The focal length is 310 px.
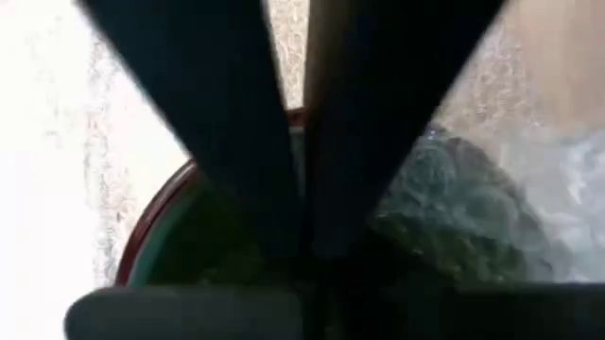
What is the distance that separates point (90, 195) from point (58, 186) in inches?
0.63

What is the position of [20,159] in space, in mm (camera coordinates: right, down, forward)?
(-138, -6, 149)

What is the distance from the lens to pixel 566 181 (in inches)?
6.75

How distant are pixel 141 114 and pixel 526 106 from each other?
0.205 meters

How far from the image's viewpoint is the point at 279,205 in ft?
0.170

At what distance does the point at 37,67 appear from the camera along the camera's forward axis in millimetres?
148

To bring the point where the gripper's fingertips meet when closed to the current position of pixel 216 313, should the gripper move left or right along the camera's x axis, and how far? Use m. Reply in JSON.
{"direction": "left", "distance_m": 0.020}

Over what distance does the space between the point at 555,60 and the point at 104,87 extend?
0.789 feet

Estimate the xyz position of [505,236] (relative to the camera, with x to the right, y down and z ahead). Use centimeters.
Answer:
(11.2, 3.6, 16.8)

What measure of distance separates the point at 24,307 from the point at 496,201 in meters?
0.251

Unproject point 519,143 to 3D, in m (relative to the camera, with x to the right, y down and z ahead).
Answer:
(0.120, -0.016, 0.169)

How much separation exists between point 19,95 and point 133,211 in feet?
0.254

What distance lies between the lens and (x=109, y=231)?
15.3 centimetres

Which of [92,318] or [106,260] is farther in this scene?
[106,260]

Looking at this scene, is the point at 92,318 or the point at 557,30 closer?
the point at 92,318

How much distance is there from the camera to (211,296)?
34mm

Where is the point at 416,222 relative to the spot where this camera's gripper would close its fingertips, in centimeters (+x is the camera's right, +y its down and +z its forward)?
(5.0, 0.9, 5.4)

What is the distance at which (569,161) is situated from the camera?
171 millimetres

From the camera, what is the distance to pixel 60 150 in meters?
0.150

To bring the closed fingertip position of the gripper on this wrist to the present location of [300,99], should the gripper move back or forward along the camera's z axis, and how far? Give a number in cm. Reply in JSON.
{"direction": "forward", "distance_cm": 4.8}

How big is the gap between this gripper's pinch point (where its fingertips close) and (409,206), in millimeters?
72

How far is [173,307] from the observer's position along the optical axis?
0.034 meters

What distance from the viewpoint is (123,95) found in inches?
5.98
